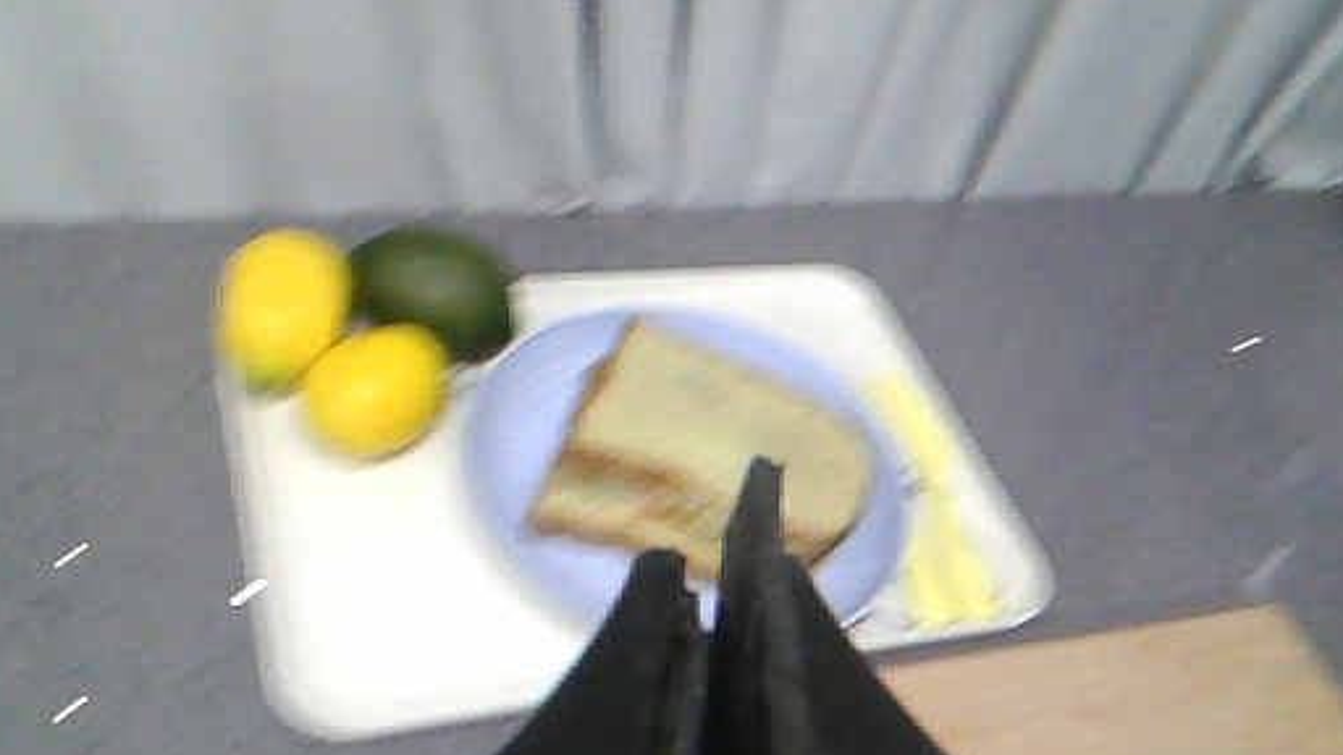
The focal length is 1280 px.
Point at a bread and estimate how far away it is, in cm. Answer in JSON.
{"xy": [672, 418], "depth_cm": 62.7}
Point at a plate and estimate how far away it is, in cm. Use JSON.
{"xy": [523, 405], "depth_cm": 68.9}
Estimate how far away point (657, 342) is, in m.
0.666
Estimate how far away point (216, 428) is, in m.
0.634
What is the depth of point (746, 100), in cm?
79.3
